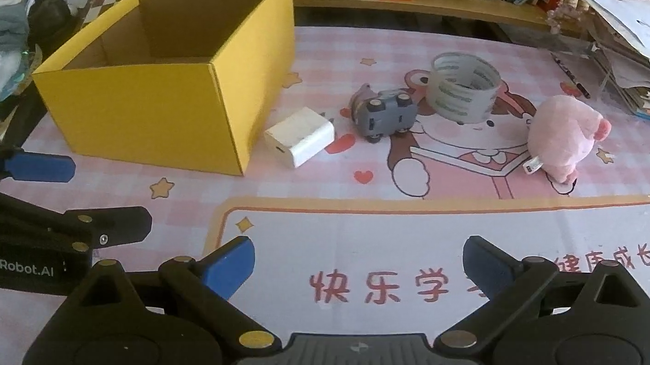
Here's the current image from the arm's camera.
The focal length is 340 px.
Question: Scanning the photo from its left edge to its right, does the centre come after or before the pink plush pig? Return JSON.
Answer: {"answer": "before"}

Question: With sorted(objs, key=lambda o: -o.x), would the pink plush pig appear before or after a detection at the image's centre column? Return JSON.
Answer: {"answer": "before"}

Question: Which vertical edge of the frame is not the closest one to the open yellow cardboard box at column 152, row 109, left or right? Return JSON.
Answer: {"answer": "right"}

